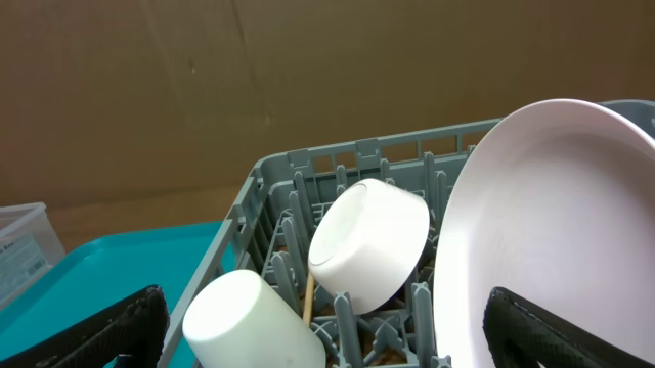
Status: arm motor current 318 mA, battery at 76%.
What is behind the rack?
A plain brown wall or panel
How much farther from the camera is point (358, 165) than point (585, 349) in millimeters? Roughly is fine.
394
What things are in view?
A grey dish rack holding a white cup, a white bowl and a large pale plate, with a teal surface, part of a clear container and black gripper fingers also in view.
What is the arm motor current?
318 mA
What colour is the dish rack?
The dish rack is grey.
Is the gap between the camera and the point at (307, 296) smaller than 200 mm? Return a boolean.
False
